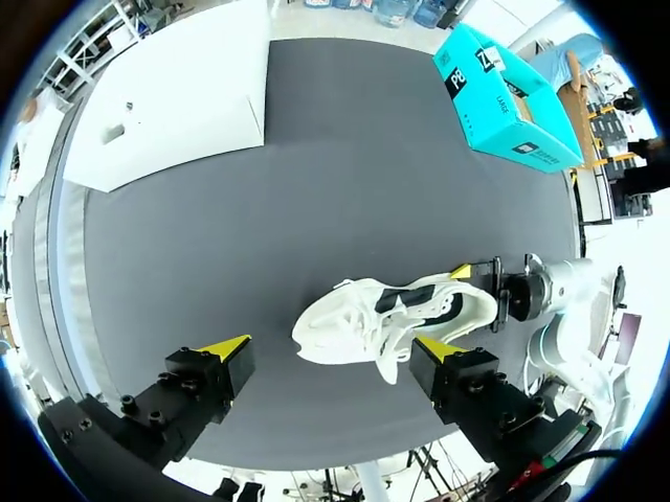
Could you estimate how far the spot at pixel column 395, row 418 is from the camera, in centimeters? 34.7 cm.
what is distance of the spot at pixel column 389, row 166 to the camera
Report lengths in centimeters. 33.3 cm.
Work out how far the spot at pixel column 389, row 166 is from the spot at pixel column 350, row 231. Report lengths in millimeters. 129 mm.
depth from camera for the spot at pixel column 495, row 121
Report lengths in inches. 10.1 in.
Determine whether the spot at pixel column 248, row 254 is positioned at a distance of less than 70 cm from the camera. Yes.
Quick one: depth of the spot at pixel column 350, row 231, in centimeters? 32.8 cm.
